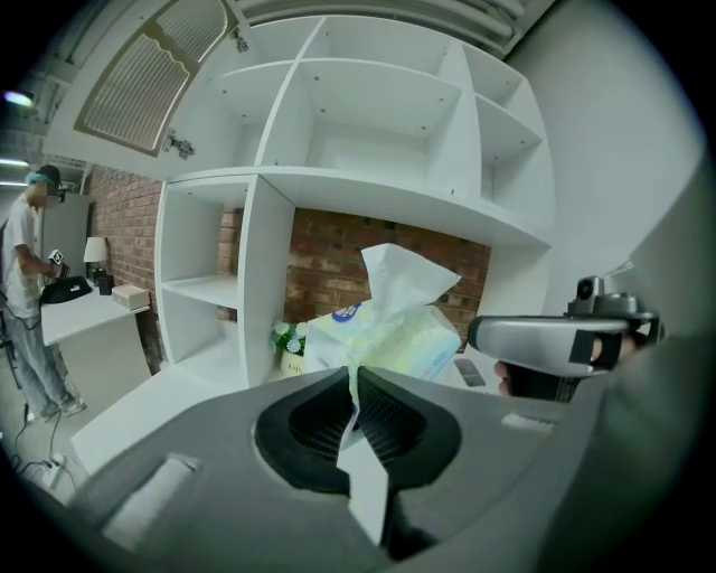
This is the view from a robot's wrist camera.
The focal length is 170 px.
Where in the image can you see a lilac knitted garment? no lilac knitted garment visible
